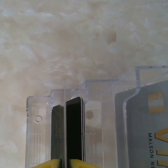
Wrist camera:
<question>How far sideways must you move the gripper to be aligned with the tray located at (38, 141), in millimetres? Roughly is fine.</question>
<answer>28 to the left</answer>
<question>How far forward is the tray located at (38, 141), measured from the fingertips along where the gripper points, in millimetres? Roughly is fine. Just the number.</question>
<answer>74</answer>
